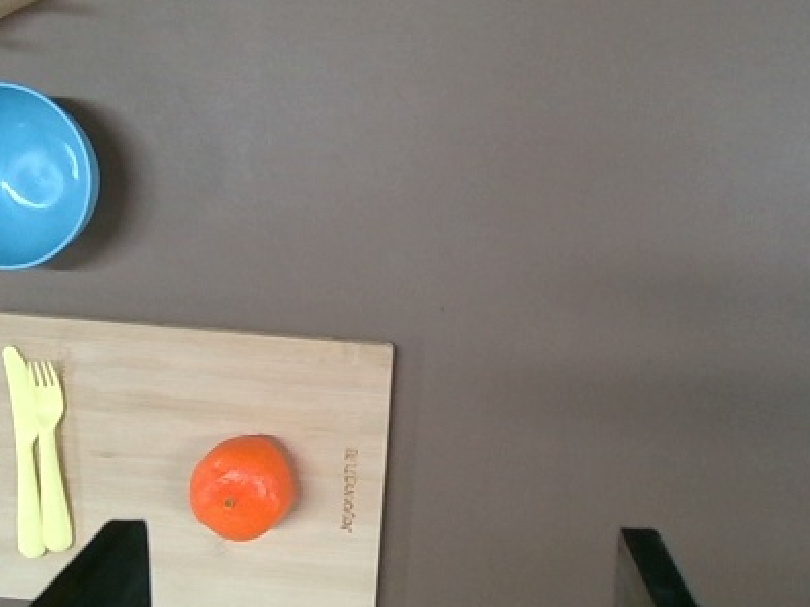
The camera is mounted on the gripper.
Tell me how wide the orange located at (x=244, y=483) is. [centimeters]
I'd put it at 7.7 cm.
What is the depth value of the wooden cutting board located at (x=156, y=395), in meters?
Roughly 0.626 m.
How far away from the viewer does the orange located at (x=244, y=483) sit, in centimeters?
Approximately 57.6 cm.
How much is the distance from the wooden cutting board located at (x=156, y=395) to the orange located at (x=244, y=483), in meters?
Roughly 0.111 m.
